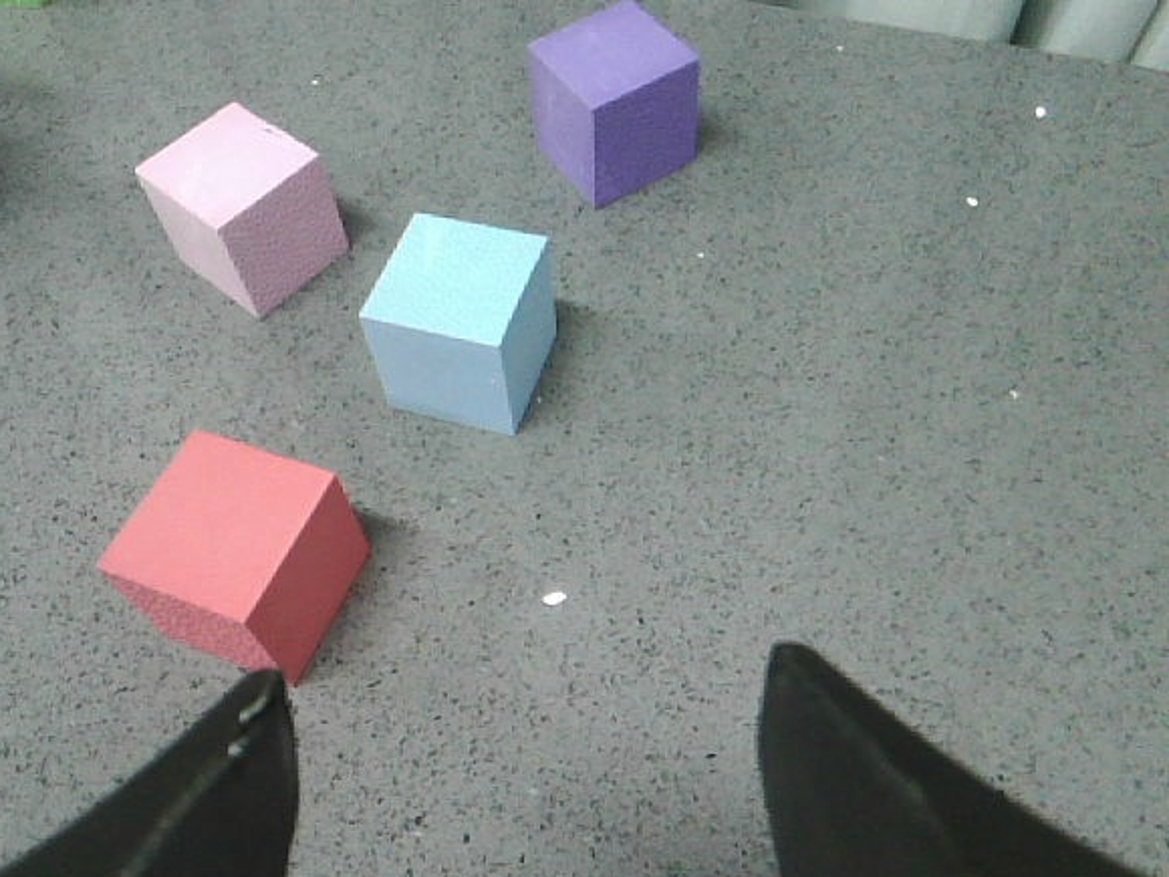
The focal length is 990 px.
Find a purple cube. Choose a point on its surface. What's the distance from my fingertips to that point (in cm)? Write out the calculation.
Where the fingertips would meet: pixel (543, 733), depth ≈ 11.7 cm
Purple cube: pixel (615, 79), depth ≈ 45.8 cm
Ahead = object depth - fingertip depth = 45.8 - 11.7 = 34.1 cm
Right of the fingertips ≈ 4.2 cm
Down from the fingertips ≈ -20.7 cm
Distance = √(ahead² + right² + down²) = √(34.1² + 4.2² + (-20.7)²) = 40.1 cm
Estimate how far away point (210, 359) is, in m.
0.465
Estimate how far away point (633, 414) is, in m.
0.429
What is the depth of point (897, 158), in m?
0.501
